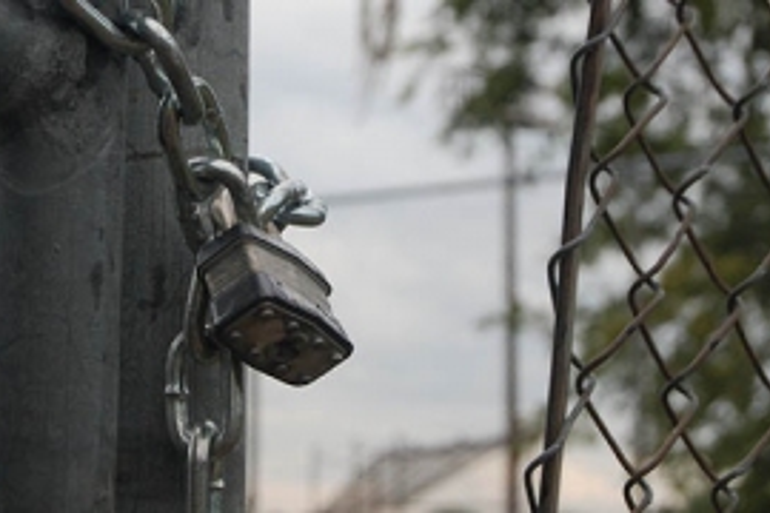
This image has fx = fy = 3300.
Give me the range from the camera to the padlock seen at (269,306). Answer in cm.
Approx. 98.1 cm
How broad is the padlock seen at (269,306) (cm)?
Approx. 3.6 cm
